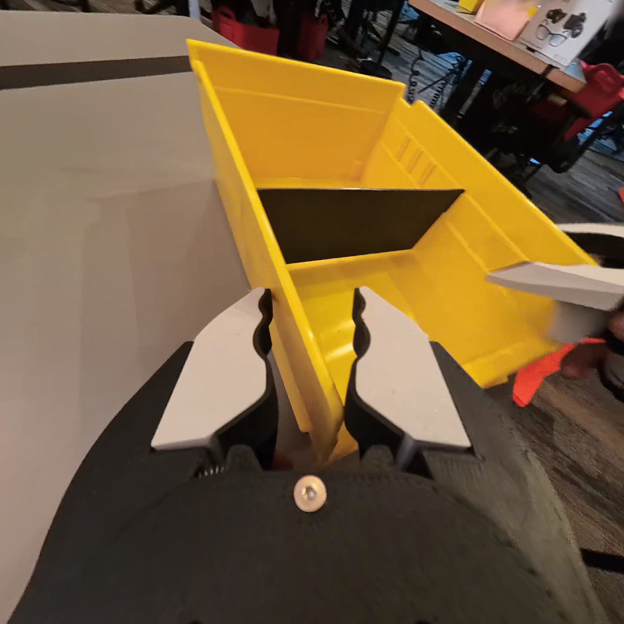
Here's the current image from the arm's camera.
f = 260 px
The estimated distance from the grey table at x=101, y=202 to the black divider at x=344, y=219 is 207 millimetres.
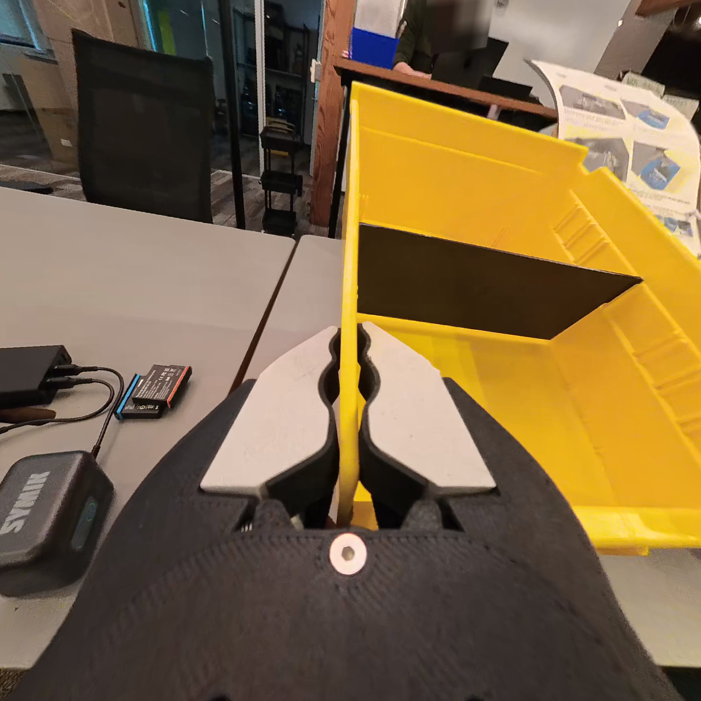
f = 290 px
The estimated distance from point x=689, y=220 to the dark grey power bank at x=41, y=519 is 927 millimetres.
